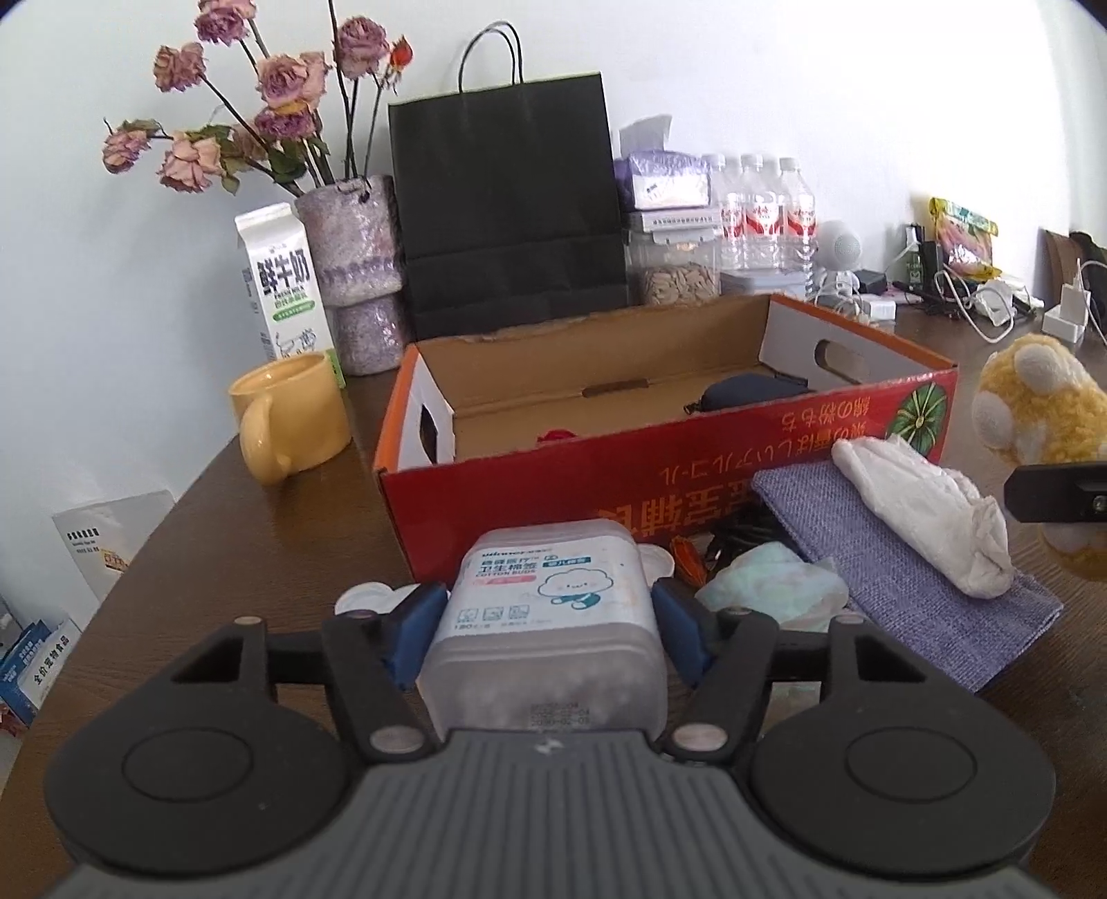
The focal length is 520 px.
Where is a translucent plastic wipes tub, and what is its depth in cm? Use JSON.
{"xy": [547, 632], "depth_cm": 11.5}
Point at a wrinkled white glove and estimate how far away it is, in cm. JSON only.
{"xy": [939, 513], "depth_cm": 17.6}
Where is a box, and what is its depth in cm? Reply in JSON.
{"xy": [463, 466], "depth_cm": 20.1}
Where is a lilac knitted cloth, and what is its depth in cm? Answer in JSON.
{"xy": [970, 638], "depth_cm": 13.1}
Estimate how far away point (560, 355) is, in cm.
42.0
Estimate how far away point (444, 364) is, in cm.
40.6
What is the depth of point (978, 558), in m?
0.150
